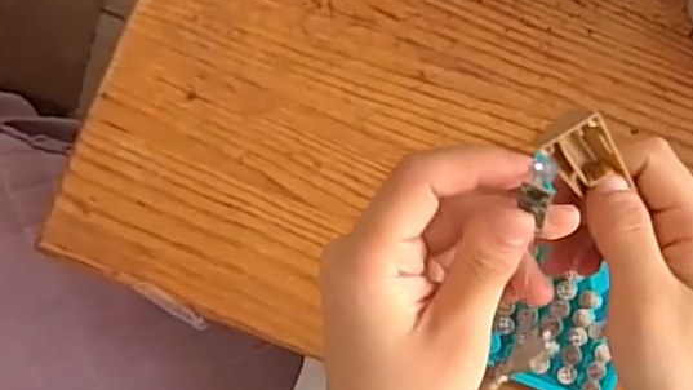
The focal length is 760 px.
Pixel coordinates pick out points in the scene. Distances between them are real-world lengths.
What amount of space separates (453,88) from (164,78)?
0.549 feet

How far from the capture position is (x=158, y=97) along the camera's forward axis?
1.592 ft

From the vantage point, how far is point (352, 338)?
0.792 feet

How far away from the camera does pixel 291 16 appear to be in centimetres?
48.4

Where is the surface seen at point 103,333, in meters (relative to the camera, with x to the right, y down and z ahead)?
(-0.164, 0.100, 0.576)

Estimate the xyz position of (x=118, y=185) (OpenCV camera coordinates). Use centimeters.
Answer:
(-12.6, -0.3, 48.6)

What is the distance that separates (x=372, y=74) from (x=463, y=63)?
0.055 metres

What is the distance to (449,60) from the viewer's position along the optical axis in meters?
0.468

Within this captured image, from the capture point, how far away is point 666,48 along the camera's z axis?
0.449 m

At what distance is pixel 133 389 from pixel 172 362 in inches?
1.23

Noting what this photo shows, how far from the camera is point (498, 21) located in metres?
0.466

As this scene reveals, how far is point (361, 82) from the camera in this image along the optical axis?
47.3 cm

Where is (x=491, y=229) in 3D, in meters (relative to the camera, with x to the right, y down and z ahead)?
(0.045, 0.010, 0.228)

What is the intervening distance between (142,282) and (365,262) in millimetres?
275

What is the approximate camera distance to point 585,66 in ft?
1.497

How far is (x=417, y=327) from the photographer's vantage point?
0.781 feet

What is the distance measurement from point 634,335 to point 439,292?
0.066 m

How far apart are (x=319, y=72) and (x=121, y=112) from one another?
0.377 ft
